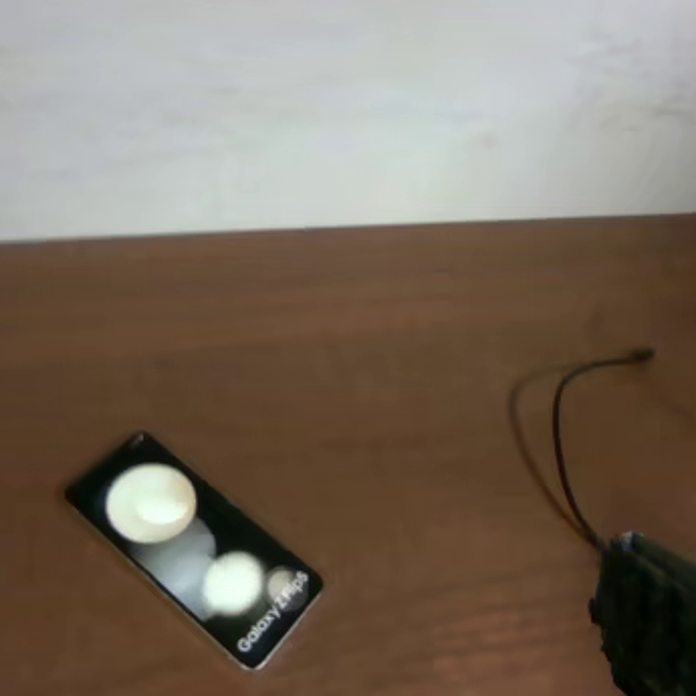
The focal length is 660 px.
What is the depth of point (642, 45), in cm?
60.7
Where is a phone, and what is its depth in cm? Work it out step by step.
Position in the image: (239, 584)
Endpoints: (105, 459), (291, 630)
Size in pixels = √((291 − 105)² + (630 − 459)²) = 253 px
Actual size ≈ 16.4 cm
Depth = focal length × actual size ÷ size in pixels = 660 × 16.4 ÷ 253 = 42.8 cm
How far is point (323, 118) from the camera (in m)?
0.578
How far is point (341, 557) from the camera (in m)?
0.422
